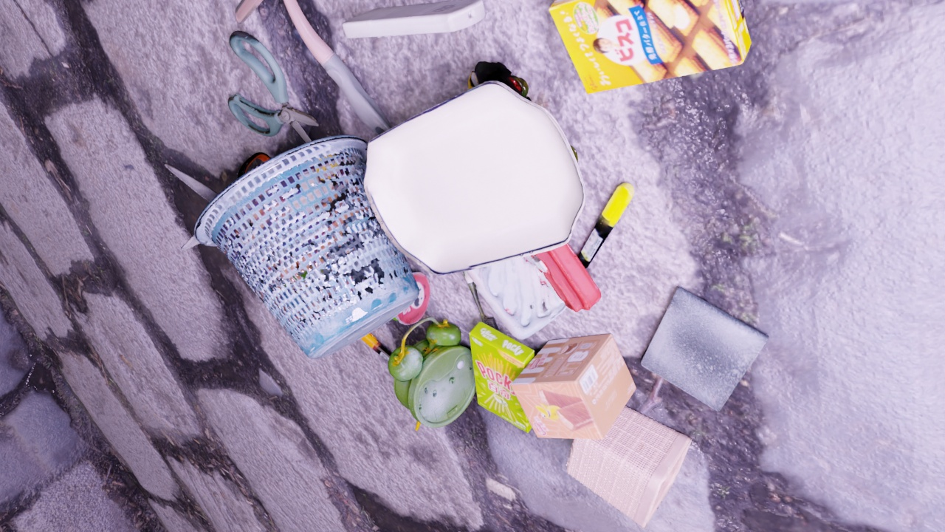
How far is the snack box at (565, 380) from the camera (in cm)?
77.4
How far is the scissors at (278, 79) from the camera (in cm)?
88.2
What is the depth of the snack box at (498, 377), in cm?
87.1
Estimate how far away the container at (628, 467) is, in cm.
79.0
